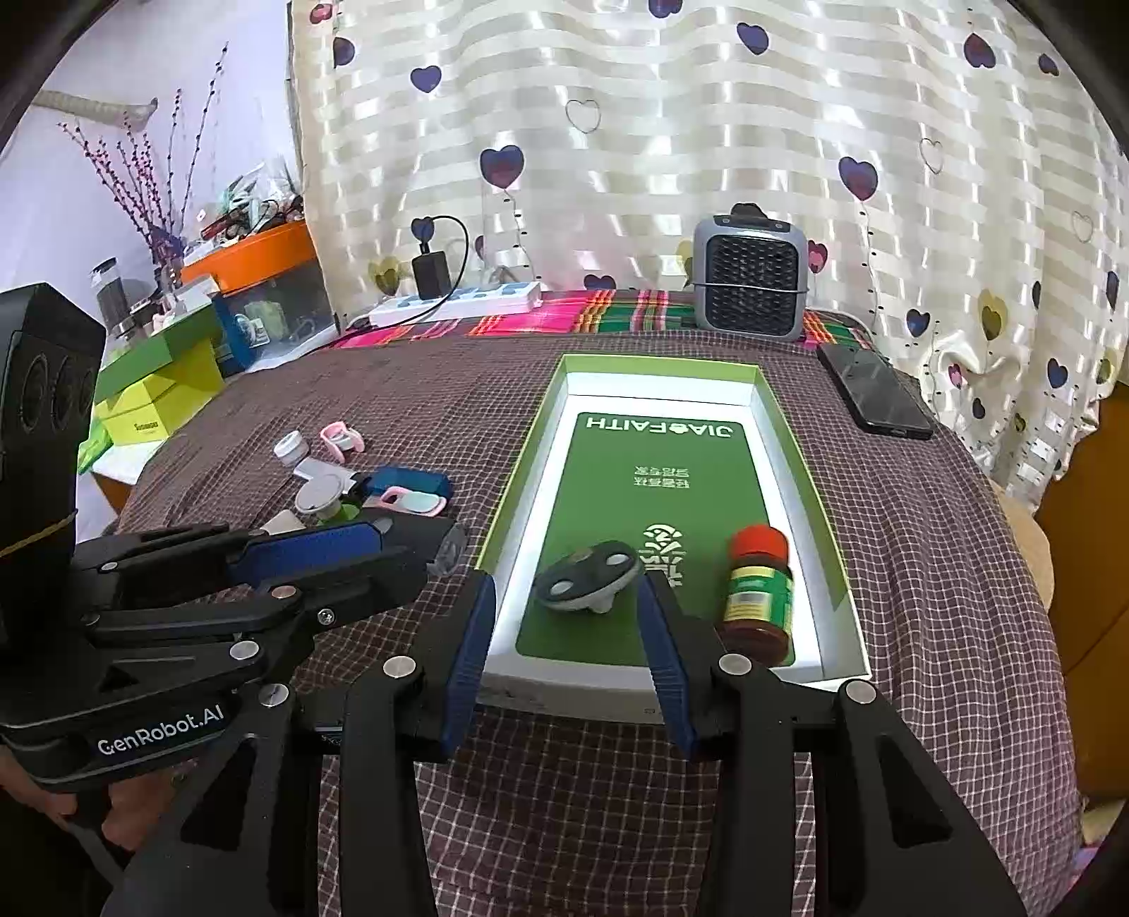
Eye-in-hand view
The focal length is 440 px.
Between the black phone at (876, 399) and the dark round disc at (588, 577), the lens is nearest to the dark round disc.
The scene depth at the green box lid at (798, 452) is 8.0 inches.
The camera sees the orange-lidded bin at (262, 283) at a depth of 20.4 inches.
The real width of the dark round disc at (588, 577) is roughly 1.2 inches.
End to end, the dark round disc at (588, 577) spans about 1.7 inches.
Of the white power strip at (459, 300) and the red-capped brown bottle at (757, 591), the lower depth value goes to the red-capped brown bottle.
